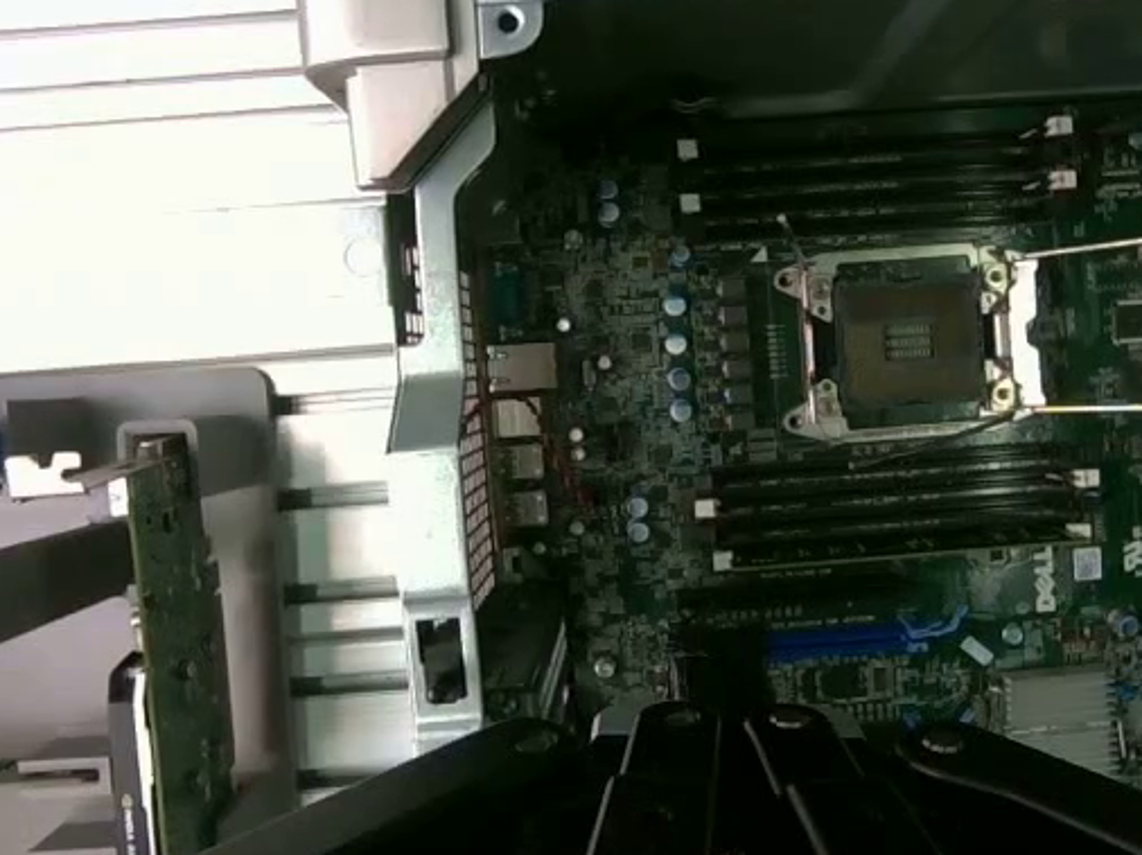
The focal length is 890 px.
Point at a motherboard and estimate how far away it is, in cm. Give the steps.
Pixel: (876, 429)
Edges: (865, 120), (887, 727)
Span in the image = √((887 − 865)² + (727 − 120)²) = 607 px
Physical span ≈ 24.2 cm
Depth = focal length × physical span / span in the image = 890 × 24.2 / 607 = 35.5 cm
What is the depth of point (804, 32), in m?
0.26
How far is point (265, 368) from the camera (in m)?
0.37
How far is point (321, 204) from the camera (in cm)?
36.4
